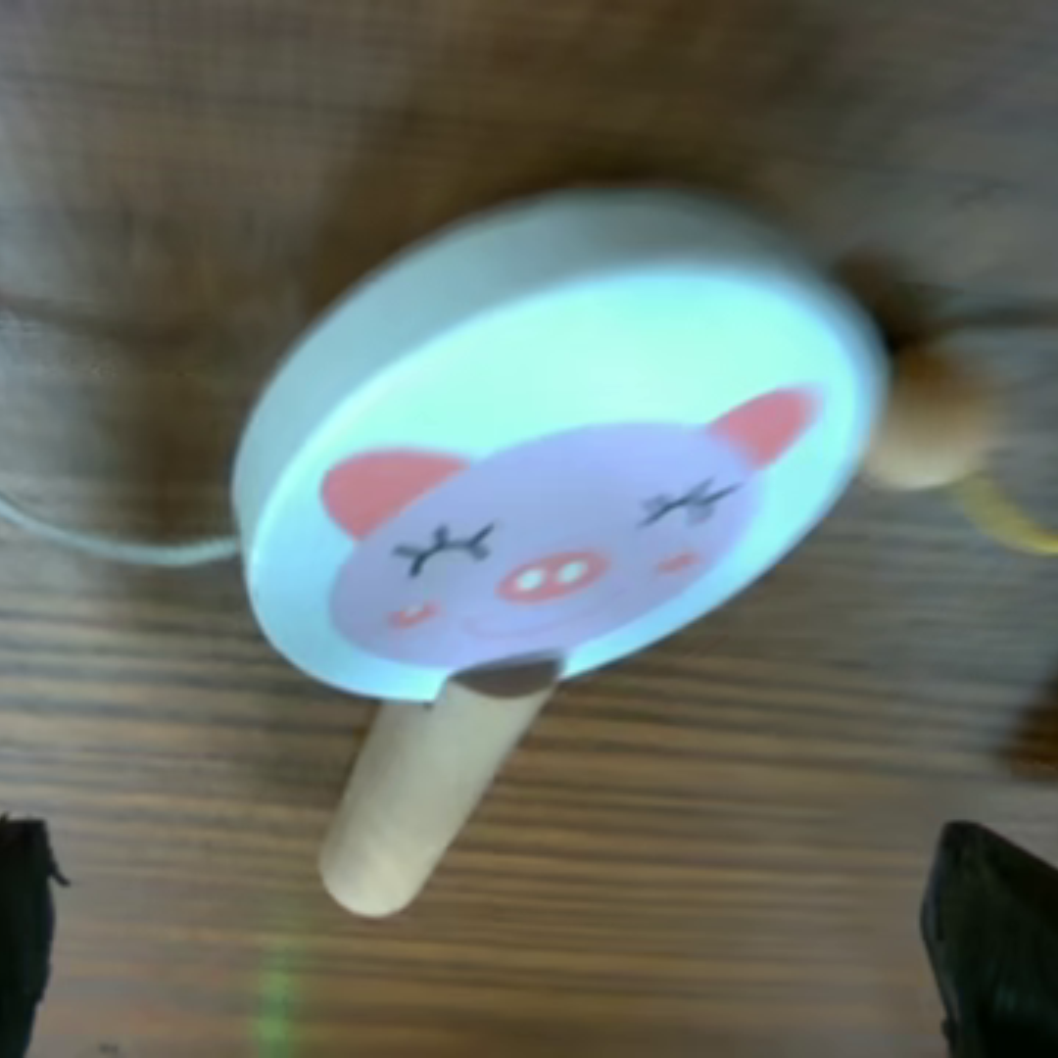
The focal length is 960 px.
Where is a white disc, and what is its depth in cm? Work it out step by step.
Location: (562, 424)
Opposite edges: (248, 586), (837, 291)
Apparent size = √((837 − 248)² + (586 − 291)²) = 659 px
Real size ≈ 4.5 cm
Distance from the camera = focal length × real size ÷ apparent size = 960 × 4.5 ÷ 659 = 6.6 cm
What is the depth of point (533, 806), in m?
0.14
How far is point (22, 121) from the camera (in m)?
0.06
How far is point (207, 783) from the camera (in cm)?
12.8
